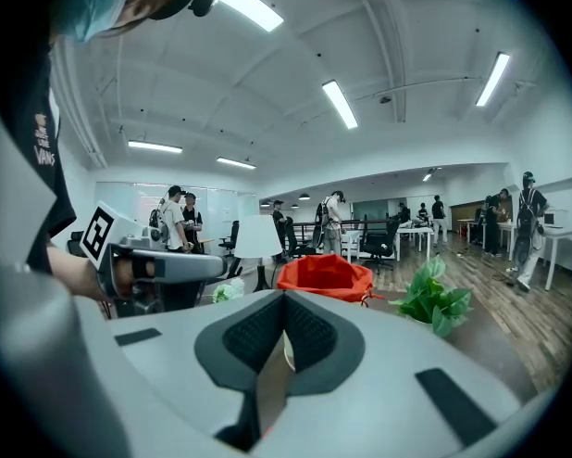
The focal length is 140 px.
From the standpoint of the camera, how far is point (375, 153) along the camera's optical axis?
2922mm

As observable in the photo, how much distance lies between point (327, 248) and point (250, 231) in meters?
2.17

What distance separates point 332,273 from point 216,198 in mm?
4977

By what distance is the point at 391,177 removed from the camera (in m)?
3.95

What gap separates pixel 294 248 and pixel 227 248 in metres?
2.48

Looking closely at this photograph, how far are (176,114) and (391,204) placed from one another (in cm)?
688.7

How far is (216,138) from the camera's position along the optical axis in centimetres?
337.6

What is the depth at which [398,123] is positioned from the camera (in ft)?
7.67

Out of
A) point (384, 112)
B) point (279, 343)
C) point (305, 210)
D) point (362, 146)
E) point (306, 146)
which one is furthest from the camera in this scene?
point (305, 210)

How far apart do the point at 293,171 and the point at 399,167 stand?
10.431 feet

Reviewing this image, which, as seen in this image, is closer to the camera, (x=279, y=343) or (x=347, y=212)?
(x=279, y=343)

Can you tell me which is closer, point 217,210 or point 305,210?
point 217,210

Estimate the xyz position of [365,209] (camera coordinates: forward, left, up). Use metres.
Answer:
(4.749, -2.951, 0.691)

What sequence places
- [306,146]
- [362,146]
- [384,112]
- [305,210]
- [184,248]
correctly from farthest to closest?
[305,210], [306,146], [362,146], [384,112], [184,248]

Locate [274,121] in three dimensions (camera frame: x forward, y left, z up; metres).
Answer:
(3.115, 0.312, 2.825)

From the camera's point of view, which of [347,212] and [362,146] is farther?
[347,212]

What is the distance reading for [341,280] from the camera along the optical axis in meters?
0.32

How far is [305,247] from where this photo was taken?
2.95 meters

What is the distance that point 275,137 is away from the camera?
12.487 ft

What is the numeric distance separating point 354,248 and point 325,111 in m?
3.51

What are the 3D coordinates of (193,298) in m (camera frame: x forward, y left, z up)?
(0.154, 0.121, -0.093)

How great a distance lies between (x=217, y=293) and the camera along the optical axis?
52.9 centimetres

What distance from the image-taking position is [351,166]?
11.155 ft
